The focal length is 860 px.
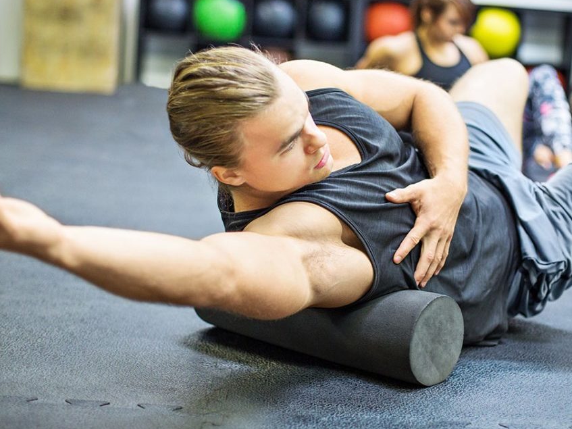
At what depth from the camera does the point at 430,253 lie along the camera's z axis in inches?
61.3

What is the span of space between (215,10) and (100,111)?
1.59 m

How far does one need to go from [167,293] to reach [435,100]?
0.85 metres

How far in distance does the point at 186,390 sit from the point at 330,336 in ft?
0.89

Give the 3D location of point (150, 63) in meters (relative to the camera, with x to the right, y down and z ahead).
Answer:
(-1.17, -1.31, 7.54)

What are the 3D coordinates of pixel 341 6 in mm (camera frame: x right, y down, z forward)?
(458, -1719, 7101)

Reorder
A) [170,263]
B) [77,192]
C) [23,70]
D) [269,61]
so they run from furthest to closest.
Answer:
[23,70]
[77,192]
[269,61]
[170,263]

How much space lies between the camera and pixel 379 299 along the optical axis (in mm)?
1528

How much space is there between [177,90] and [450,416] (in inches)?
27.2

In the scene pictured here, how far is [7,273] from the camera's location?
2.20 metres

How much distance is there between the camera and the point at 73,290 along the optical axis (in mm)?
2079

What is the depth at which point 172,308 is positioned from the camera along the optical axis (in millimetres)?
1995

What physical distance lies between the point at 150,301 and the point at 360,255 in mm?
442

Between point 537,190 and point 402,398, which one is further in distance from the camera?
point 537,190

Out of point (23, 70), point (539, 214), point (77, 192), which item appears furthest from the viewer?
point (23, 70)

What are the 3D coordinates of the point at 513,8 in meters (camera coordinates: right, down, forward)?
(1.86, -1.69, 6.98)

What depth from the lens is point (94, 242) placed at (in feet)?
3.47

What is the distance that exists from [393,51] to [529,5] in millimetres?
3808

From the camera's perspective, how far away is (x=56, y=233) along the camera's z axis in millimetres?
1019

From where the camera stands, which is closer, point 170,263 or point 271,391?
point 170,263

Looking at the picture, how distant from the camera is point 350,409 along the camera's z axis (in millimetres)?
1436

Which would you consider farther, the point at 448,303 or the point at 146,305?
the point at 146,305

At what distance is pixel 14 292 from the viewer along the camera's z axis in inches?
80.4
